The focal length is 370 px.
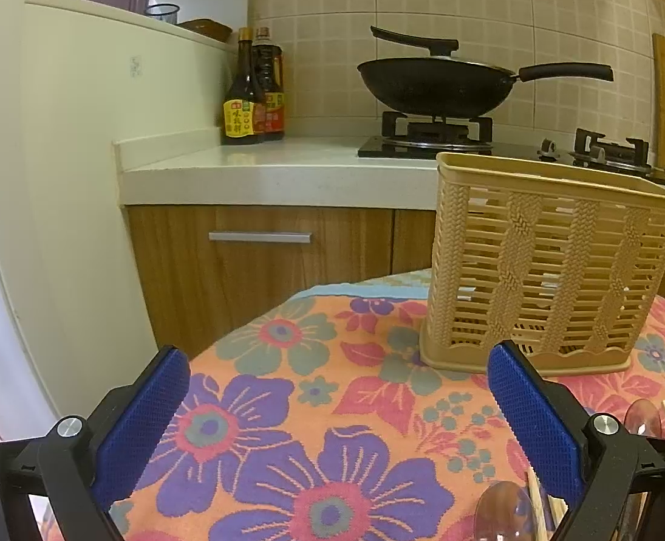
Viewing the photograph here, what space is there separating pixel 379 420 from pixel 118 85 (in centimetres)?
55.7

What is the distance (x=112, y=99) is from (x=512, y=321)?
568 mm

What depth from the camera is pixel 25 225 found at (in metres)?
0.315

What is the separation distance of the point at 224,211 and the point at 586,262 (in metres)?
0.427

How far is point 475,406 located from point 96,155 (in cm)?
53.2

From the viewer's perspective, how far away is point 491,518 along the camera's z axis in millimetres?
149

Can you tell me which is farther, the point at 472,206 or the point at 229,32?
the point at 229,32

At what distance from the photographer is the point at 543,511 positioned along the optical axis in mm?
144

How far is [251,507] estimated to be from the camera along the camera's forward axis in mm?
162

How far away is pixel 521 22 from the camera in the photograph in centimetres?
77.3

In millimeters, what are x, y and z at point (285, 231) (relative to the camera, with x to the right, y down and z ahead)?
(-62, -51, 485)

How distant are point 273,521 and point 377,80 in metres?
0.670

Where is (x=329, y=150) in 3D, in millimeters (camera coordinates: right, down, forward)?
(-6, -203, 611)

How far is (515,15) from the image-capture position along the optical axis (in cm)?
76.9

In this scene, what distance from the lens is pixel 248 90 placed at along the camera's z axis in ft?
2.426

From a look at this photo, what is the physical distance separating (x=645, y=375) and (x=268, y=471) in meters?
0.296

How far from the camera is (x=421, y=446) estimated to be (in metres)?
0.199

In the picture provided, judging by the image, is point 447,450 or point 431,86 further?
point 431,86

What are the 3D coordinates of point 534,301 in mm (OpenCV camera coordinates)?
(136, 23, 224)

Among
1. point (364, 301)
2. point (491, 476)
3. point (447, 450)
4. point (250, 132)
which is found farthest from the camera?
point (250, 132)

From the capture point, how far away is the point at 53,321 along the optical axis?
1.211 ft

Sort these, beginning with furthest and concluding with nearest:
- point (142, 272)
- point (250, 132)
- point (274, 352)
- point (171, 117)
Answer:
point (250, 132), point (171, 117), point (142, 272), point (274, 352)
